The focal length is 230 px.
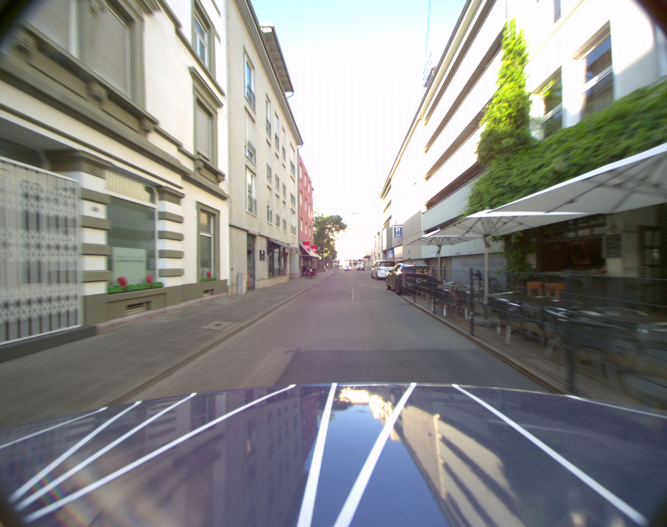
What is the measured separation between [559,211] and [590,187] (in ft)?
3.71

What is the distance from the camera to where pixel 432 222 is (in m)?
18.6

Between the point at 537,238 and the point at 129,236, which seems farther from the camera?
the point at 537,238

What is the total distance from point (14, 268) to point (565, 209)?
27.3 feet

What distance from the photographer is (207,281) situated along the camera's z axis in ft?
28.5

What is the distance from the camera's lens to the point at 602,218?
11.9 ft

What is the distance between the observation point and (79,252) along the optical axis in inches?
174

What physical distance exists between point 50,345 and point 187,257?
13.6ft

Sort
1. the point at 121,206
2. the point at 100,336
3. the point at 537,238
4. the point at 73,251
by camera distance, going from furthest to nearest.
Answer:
the point at 537,238, the point at 121,206, the point at 100,336, the point at 73,251

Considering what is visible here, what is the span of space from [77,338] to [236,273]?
21.5ft

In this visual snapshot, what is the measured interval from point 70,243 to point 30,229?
27.1 inches

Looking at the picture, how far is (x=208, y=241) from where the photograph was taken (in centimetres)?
917

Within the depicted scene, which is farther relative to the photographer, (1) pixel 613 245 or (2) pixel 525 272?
(2) pixel 525 272

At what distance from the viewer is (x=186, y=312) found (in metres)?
7.43

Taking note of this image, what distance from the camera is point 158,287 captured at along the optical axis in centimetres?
646

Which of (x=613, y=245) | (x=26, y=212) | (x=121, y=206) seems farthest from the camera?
(x=613, y=245)

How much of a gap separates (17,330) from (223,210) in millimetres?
7062

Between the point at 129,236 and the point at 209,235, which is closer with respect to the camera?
the point at 129,236

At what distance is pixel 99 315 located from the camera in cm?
478

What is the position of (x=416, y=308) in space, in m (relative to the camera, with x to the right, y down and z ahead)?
(2.79, 1.46, 8.00)

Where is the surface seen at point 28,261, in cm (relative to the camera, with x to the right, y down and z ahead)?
(-494, -8, 378)

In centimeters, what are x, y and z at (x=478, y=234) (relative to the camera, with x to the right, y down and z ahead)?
(364, -81, 594)

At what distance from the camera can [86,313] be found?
14.9 ft
